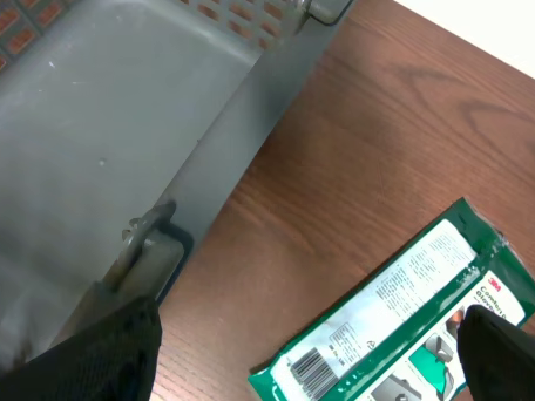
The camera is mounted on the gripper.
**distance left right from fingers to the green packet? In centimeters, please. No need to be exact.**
Right by 7 cm.

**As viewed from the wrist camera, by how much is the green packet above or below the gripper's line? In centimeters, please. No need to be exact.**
Down by 22 cm.

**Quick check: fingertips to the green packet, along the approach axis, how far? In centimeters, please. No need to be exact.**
Around 18 cm.

